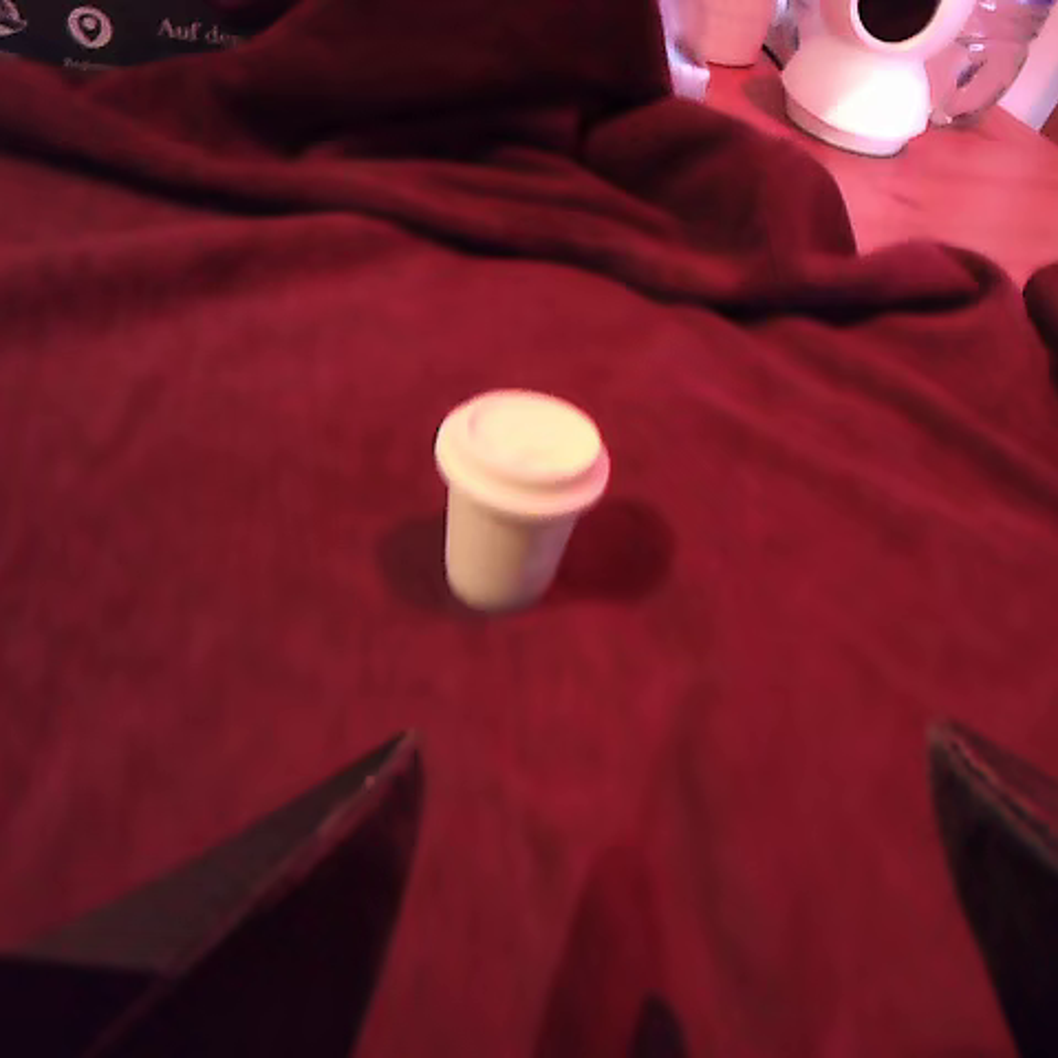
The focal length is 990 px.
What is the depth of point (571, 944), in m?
0.17
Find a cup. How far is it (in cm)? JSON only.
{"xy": [521, 457], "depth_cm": 19.7}
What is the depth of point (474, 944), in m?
0.17
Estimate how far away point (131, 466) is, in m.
0.22
